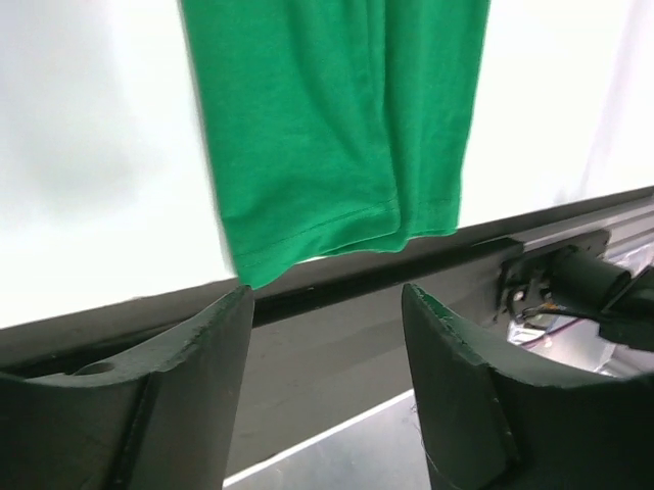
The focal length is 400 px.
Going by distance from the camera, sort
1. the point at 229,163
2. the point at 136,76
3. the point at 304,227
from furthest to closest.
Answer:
the point at 304,227, the point at 229,163, the point at 136,76

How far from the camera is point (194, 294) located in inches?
8.81

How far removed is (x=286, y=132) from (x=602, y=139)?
1.204 feet

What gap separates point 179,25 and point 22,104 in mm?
70

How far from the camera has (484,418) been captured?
0.232 ft

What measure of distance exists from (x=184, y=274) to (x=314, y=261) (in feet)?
0.284

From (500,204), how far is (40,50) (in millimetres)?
332

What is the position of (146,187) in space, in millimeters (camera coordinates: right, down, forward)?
(-87, -29, 189)

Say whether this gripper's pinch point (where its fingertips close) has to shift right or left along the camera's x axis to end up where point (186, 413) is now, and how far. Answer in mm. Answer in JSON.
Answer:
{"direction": "left", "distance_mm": 28}

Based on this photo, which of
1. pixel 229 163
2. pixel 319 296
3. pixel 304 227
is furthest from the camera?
pixel 319 296

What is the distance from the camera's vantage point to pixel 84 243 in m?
0.183

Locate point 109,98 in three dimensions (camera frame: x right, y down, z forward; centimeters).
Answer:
(-9.3, -6.3, 16.7)

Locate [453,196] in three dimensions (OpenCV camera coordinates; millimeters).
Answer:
(88, -37, 286)

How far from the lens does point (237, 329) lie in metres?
0.123

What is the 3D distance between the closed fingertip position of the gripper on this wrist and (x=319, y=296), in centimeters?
13.2

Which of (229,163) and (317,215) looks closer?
(229,163)

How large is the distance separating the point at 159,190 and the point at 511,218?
0.314 m

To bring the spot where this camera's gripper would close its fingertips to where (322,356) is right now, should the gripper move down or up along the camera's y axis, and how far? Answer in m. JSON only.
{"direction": "down", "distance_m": 0.062}

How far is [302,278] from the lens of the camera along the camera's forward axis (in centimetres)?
27.1

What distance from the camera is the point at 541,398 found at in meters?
0.052

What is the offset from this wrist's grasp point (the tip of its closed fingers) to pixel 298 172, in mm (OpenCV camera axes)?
(-16, -60, 71)

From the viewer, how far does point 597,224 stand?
0.456 metres

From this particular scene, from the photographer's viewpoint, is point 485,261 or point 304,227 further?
point 485,261

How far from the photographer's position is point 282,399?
11.28 inches

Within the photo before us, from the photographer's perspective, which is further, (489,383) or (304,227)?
(304,227)

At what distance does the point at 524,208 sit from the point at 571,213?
3.87 inches

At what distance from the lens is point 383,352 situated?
1.084ft
